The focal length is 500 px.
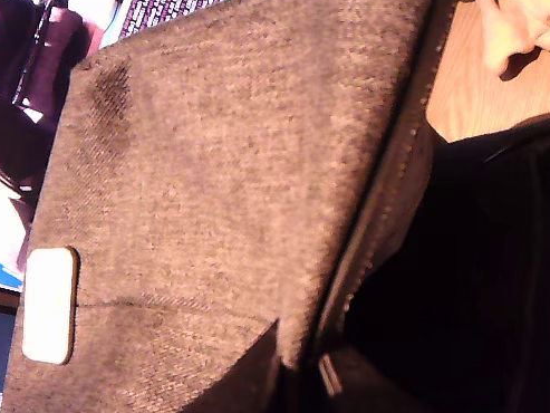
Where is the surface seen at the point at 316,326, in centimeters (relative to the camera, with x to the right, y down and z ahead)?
(0.9, 2.5, 10.4)

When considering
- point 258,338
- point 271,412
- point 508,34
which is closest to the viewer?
point 271,412

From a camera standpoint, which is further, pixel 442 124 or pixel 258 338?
pixel 442 124

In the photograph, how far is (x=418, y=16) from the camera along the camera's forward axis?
9.9 cm

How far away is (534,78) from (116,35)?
385 millimetres

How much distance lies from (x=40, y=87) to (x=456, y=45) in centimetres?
39.4

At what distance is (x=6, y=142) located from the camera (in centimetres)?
49.0

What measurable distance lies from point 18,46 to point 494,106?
0.429 metres

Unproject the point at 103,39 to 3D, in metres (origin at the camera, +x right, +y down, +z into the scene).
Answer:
(-0.170, -0.165, 0.510)

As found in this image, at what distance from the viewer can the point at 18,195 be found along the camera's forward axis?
49.9cm

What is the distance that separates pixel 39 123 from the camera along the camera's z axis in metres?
0.499

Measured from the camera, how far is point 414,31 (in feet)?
0.325

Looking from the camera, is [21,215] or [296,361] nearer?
[296,361]

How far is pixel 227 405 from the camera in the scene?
0.282ft

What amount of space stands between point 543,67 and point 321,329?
354 mm

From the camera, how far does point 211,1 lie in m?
0.541

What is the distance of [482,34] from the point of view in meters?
0.443

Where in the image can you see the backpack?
(221, 205)
